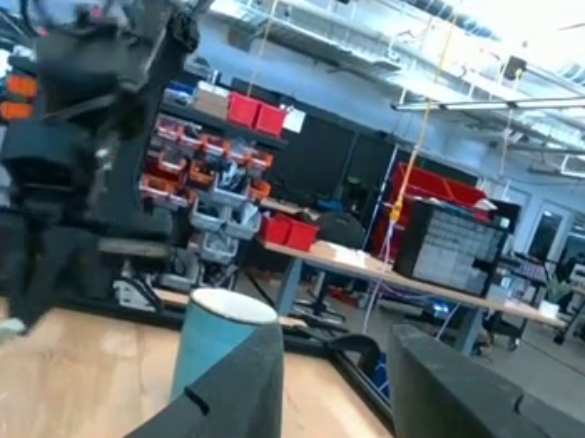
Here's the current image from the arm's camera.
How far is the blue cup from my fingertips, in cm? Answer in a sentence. The blue cup sits 40.3 cm from the gripper's fingertips.
